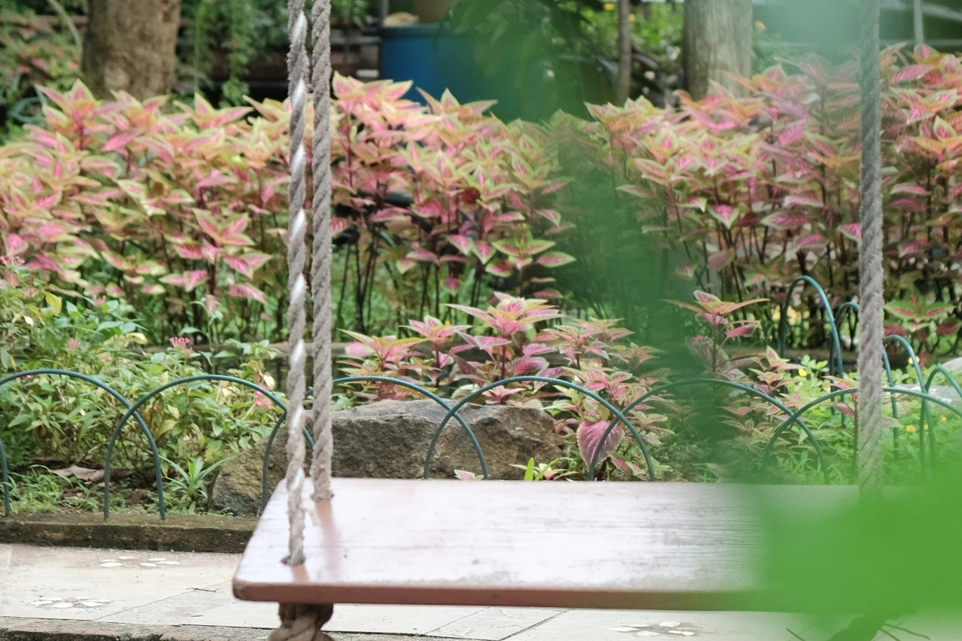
From the lens, the white braided rope located at (294, 98) is about 259 centimetres away.
